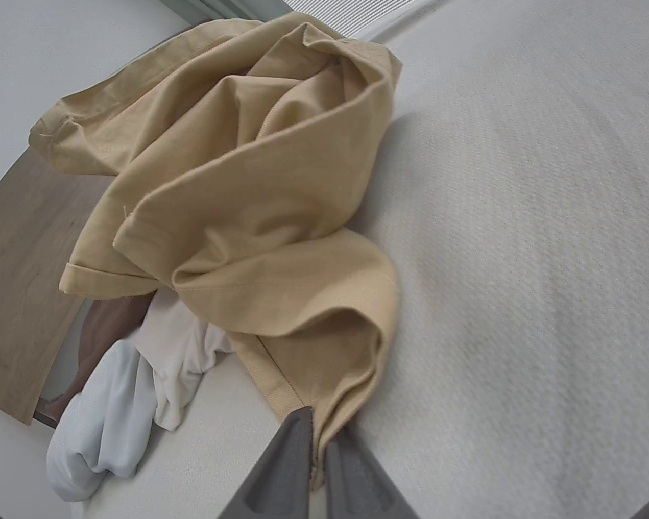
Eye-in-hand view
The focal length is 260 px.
What's the distance from my viewpoint to pixel x=434, y=156 (mm)? Reply in plain English. It's roughly 106 millimeters from the lens.
From the camera's viewpoint, is pixel x=99, y=454 closer in than pixel x=215, y=171? no
How distant is pixel x=490, y=97 from pixel x=434, y=156 (mm)? Reply in plain English. That's roughly 46 millimeters.
Tell me the distance from the viewpoint to pixel x=490, y=97. In mm, please. Reply in plain English. 102 millimeters or so.
Where along the depth axis is pixel x=189, y=492, counting from the camera (mm)? Reply in plain English. I'd say 85 millimeters.
